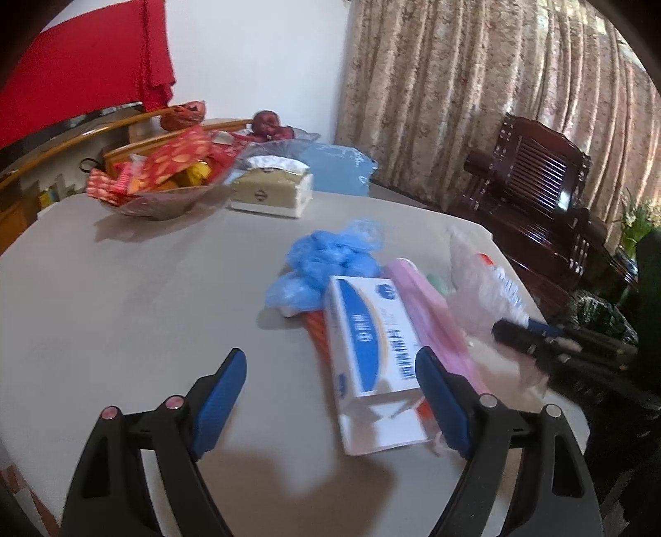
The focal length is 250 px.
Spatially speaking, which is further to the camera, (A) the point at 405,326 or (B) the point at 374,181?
(B) the point at 374,181

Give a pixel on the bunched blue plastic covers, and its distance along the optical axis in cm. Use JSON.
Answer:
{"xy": [326, 260], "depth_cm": 22.8}

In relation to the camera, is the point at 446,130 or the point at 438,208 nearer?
the point at 446,130

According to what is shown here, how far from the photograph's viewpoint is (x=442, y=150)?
5.457 feet

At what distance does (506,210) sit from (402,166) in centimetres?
105.2

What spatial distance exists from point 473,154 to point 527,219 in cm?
56.9

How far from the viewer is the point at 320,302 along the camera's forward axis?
21.7 cm

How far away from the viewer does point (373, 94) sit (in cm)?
171.7

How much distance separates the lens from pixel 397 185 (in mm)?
2053

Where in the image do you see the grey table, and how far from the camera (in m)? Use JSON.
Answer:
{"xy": [124, 289], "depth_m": 0.221}

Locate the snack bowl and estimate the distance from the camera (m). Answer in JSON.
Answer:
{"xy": [165, 202], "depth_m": 0.291}

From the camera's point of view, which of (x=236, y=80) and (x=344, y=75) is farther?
(x=344, y=75)

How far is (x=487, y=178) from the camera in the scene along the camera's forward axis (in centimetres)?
95.5

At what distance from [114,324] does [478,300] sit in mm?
324

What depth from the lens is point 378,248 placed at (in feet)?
0.874

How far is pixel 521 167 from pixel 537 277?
0.818 metres

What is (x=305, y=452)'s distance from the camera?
0.138m

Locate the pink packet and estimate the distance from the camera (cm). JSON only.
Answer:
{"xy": [429, 314], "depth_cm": 20.3}

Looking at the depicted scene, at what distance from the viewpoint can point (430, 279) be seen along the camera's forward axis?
277 millimetres

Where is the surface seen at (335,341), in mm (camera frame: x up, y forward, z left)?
(-43, 175, -3)

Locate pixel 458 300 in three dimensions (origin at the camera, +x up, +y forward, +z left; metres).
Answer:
(-0.014, 0.171, -0.095)
